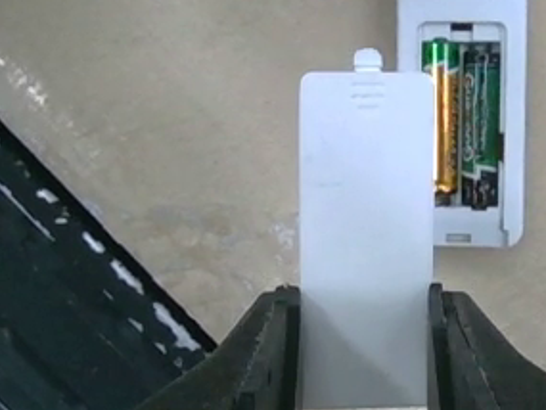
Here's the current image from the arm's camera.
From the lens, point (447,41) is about 22 cm away.
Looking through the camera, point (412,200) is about 15 cm away.
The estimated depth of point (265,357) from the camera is 11 cm.
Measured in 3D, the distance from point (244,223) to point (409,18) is 8 cm.
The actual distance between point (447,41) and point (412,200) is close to 9 cm.
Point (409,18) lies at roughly 22 cm from the camera.
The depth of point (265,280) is 26 cm.
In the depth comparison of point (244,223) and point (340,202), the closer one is point (340,202).
